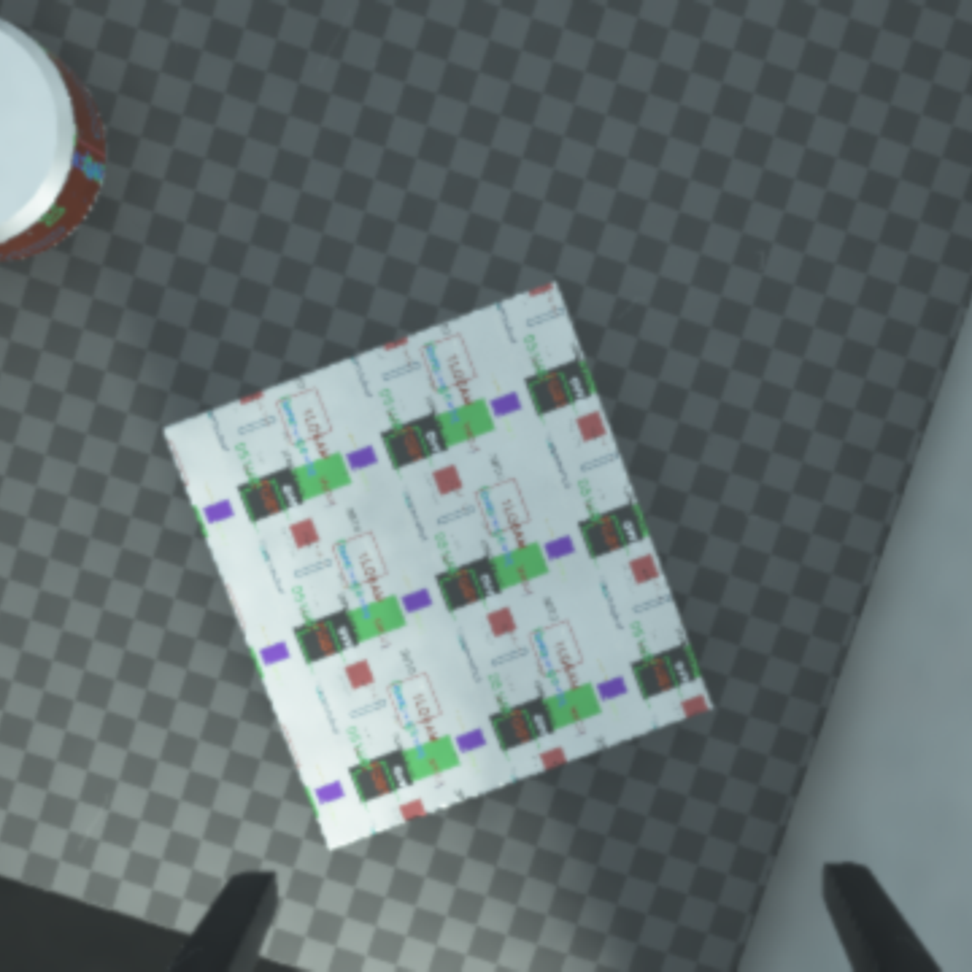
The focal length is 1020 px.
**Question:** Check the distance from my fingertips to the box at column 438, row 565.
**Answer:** approximately 24.3 centimeters

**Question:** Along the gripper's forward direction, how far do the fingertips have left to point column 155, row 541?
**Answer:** approximately 28.6 centimeters

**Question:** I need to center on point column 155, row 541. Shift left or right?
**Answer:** left

